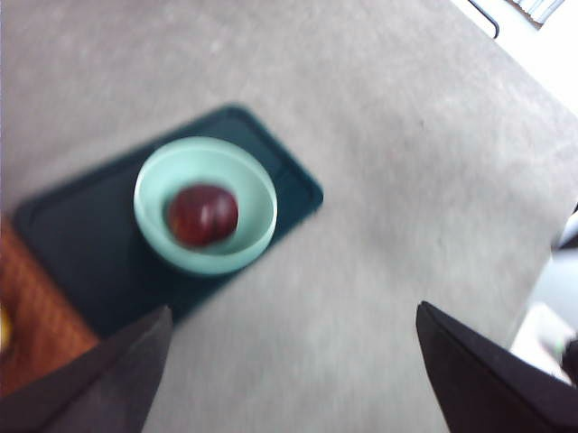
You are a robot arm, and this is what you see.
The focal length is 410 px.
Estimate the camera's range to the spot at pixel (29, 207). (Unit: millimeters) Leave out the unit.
348

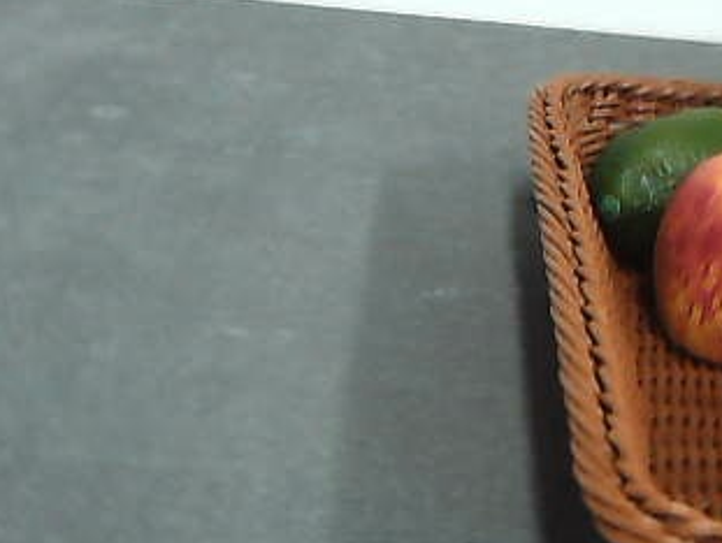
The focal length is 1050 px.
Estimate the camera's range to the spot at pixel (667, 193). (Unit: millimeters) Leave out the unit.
371

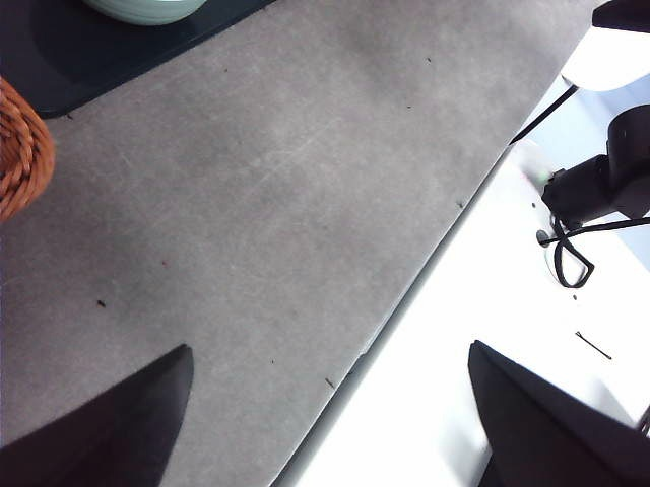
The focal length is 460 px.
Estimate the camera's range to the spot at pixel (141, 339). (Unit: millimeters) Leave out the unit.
278

